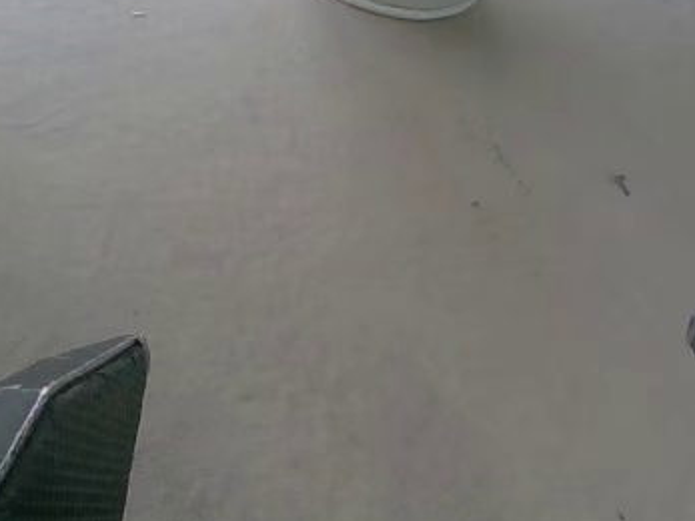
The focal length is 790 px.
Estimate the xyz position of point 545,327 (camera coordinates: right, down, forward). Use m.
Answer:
(0.048, 0.016, 0.190)

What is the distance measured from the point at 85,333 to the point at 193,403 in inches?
1.04

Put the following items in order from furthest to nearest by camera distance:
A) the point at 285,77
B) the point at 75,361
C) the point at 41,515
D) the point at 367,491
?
1. the point at 285,77
2. the point at 367,491
3. the point at 75,361
4. the point at 41,515

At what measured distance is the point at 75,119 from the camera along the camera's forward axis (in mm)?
197

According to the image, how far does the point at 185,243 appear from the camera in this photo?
0.590 feet

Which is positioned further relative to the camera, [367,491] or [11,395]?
[367,491]

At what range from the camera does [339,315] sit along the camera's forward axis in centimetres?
17.7

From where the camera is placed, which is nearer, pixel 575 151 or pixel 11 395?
pixel 11 395

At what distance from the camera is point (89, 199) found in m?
0.181

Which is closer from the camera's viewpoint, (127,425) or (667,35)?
(127,425)

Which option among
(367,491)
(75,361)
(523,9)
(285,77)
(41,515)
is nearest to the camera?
(41,515)

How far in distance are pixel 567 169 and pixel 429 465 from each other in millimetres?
112

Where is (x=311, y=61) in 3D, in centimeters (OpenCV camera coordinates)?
(-1.1, -5.8, 23.6)

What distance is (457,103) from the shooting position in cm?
24.0

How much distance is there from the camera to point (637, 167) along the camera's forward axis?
0.792 ft

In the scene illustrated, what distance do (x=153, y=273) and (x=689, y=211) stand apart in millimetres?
157

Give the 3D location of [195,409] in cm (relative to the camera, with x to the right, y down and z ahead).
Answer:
(-3.0, 2.9, 15.3)

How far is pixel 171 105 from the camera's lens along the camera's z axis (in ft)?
0.686

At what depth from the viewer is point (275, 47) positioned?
0.236 meters

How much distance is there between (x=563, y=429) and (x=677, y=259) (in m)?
0.074

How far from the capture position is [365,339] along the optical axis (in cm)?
17.4

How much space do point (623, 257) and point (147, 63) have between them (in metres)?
0.139

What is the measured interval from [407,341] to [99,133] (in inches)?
3.60
